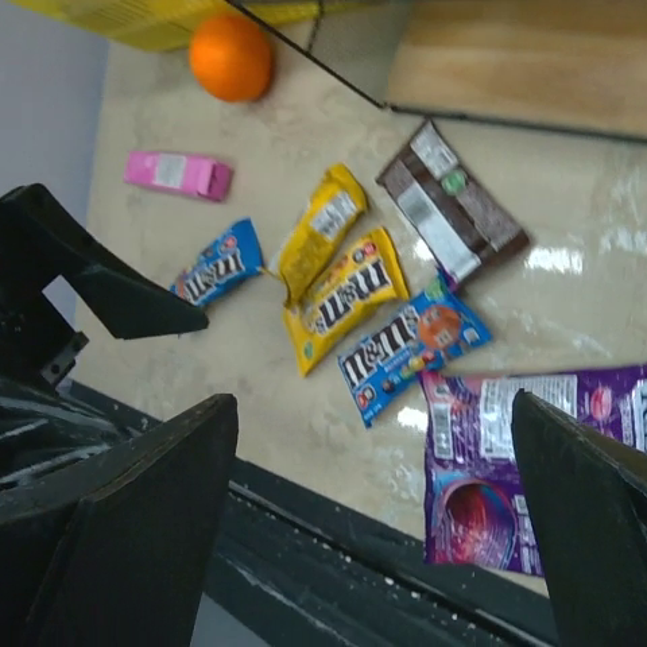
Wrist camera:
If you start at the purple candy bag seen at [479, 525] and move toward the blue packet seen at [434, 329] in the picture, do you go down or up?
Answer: Up
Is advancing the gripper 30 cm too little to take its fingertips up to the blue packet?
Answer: No
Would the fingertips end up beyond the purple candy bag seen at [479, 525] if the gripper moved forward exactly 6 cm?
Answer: Yes
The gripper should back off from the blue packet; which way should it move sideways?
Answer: Left
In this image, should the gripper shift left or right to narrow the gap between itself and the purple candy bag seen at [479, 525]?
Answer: Right
